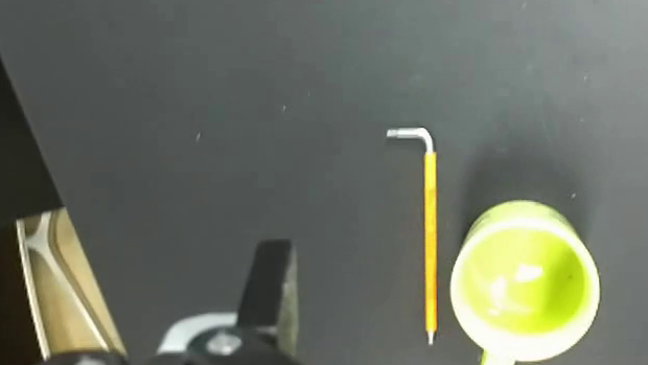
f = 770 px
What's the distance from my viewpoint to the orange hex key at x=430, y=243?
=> 21.8 in.
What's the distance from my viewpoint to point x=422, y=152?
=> 21.8 in.
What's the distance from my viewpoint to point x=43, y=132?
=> 24.6 in.
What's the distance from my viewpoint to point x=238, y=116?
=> 23.1 in.
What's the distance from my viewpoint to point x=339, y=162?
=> 22.5 in.
